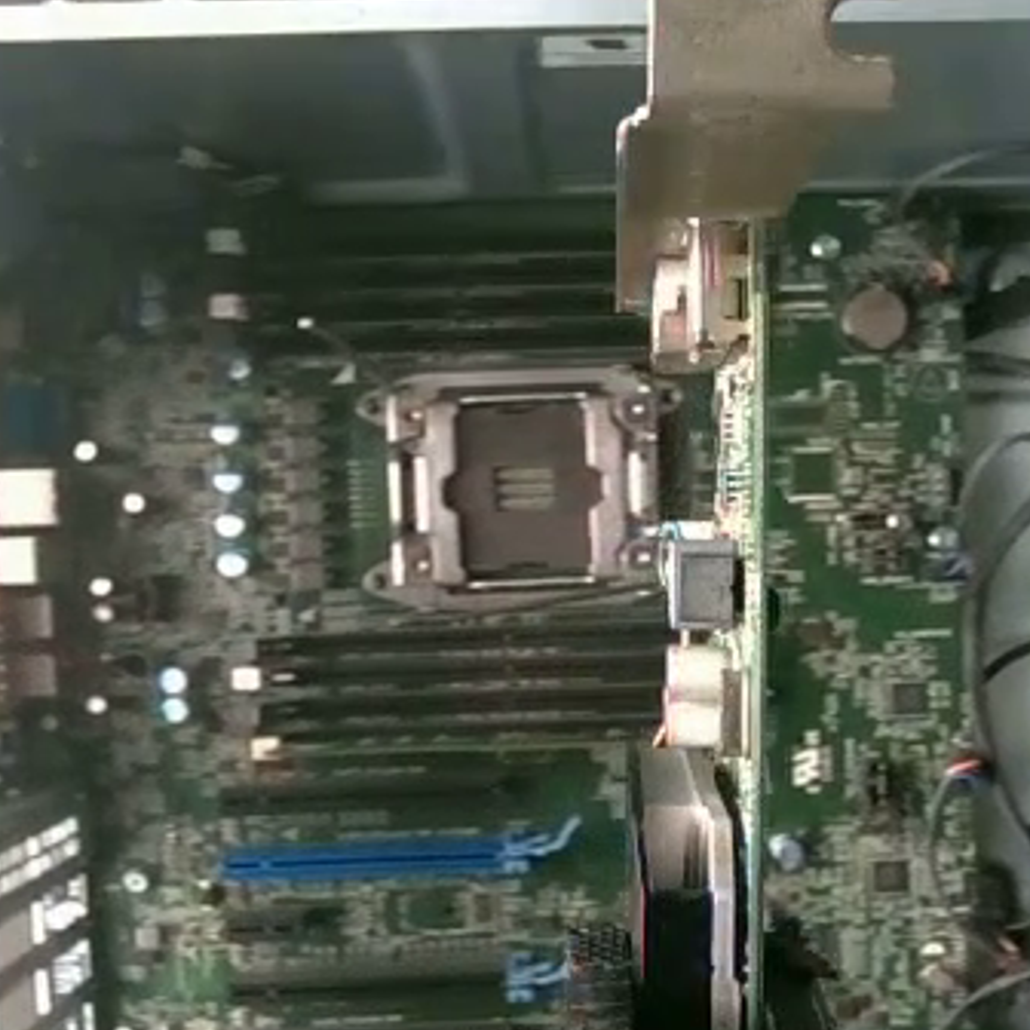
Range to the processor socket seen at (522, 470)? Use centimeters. 38.5 cm
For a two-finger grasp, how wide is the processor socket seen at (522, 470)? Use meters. 0.083 m
